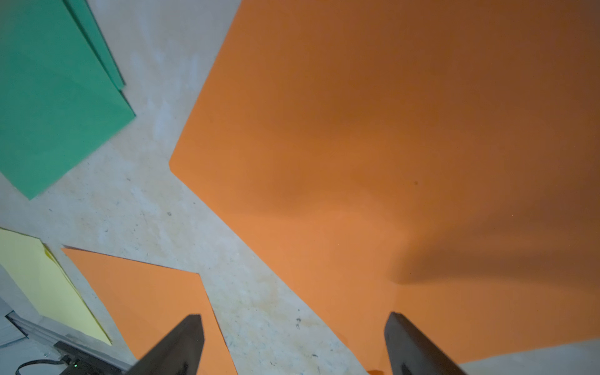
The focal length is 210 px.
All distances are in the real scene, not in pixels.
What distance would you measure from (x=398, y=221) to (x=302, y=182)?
0.05 meters

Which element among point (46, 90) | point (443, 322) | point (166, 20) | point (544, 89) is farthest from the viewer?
point (46, 90)

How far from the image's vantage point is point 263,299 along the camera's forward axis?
15.3cm

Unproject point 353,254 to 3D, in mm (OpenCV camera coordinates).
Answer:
(30, 28, 111)

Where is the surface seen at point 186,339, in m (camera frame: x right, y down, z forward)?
(-0.042, 0.050, 0.079)

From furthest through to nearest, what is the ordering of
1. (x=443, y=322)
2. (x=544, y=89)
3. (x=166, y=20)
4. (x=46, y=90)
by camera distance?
(x=46, y=90) > (x=443, y=322) > (x=166, y=20) > (x=544, y=89)

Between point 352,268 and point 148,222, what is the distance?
15.0 centimetres

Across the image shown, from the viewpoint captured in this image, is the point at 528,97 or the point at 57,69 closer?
the point at 528,97

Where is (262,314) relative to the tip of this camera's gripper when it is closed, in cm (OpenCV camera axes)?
(-2.7, 3.4, 6.7)

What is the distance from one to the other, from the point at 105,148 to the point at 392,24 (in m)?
0.17

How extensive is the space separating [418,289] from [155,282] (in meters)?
0.22

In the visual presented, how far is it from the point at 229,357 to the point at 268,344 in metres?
0.07

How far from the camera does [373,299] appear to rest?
0.391 feet

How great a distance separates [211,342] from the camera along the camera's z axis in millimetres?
212

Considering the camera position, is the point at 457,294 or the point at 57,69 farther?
the point at 57,69

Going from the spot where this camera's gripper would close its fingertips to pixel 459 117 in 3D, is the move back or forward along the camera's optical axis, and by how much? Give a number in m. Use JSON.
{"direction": "back", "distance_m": 0.023}

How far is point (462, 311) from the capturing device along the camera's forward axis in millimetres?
104

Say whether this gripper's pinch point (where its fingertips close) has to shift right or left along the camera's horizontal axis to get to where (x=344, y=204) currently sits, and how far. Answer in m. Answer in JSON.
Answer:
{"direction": "right", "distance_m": 0.022}

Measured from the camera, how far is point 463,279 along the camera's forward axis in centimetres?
9.7

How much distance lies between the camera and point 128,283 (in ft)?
0.71

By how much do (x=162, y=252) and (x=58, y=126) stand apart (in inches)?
4.19

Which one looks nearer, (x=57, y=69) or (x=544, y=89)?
(x=544, y=89)

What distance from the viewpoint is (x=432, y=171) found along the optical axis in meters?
0.08

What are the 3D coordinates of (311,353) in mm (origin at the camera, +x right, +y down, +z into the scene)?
(12, 114, 163)

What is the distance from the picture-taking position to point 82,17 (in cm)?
10.1

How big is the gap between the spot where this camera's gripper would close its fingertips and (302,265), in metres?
0.03

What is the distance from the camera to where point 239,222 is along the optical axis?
0.419 ft
